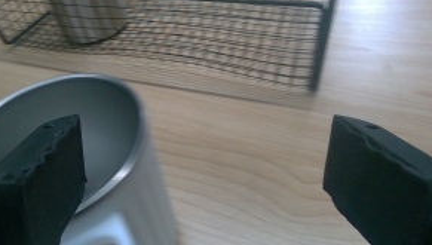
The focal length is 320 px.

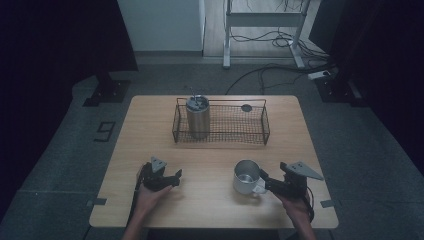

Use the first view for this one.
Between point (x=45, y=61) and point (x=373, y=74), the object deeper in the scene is point (x=45, y=61).
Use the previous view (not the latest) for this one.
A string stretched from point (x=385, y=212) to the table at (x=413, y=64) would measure 26.4 cm.
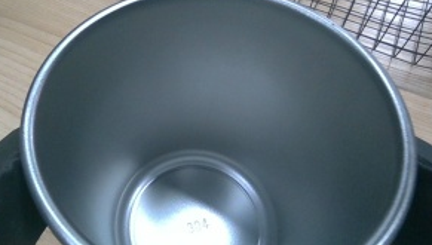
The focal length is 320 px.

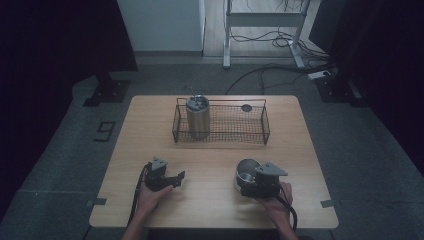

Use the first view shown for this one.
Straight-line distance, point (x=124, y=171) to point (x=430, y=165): 8.6 cm.
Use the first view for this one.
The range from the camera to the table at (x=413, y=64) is 29.6 cm.
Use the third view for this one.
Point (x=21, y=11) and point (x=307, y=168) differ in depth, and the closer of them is point (x=307, y=168).
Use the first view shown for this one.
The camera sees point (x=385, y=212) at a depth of 7.7 cm.
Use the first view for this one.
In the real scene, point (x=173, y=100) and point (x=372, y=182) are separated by 22.4 cm, point to point.
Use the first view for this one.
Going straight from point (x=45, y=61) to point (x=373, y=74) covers 33.8 cm.
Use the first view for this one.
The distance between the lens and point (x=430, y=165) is 7.0 cm.
